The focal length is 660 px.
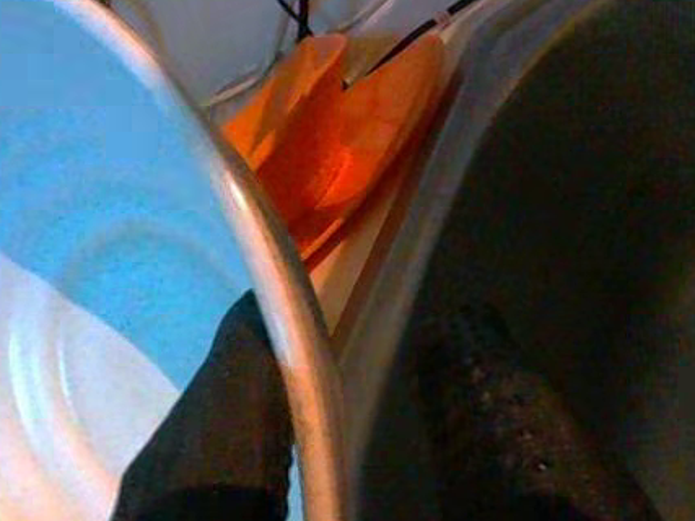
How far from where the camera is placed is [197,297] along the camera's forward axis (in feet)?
0.436

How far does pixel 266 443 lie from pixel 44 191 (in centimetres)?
10.5

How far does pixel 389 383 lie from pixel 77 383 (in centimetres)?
11.8

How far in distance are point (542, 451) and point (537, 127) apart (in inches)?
10.97

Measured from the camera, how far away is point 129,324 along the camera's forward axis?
0.147 meters

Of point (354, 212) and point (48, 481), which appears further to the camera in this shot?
point (354, 212)

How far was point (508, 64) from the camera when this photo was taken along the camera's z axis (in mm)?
341

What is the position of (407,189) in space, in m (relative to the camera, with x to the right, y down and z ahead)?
(0.029, -0.035, 0.324)

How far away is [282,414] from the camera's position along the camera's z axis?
0.228 feet

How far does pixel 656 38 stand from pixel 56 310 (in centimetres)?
29.4

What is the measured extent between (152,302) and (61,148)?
37 millimetres

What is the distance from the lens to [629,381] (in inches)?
12.70

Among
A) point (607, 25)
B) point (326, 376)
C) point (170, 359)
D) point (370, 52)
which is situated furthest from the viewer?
point (370, 52)

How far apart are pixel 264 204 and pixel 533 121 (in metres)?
0.276

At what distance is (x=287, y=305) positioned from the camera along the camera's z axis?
0.241 ft

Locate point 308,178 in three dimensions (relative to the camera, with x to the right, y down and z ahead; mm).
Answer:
(-23, -48, 379)

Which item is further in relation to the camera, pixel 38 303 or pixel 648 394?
pixel 648 394

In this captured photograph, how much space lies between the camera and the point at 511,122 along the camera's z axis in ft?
1.050

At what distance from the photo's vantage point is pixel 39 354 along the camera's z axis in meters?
0.158

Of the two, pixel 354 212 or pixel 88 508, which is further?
pixel 354 212

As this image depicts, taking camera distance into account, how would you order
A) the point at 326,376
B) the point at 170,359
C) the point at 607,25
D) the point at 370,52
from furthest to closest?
the point at 370,52 > the point at 607,25 > the point at 170,359 > the point at 326,376

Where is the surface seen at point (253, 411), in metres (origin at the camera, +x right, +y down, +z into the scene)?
(-0.010, 0.016, 0.067)

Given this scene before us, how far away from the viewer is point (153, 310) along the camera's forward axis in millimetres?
142
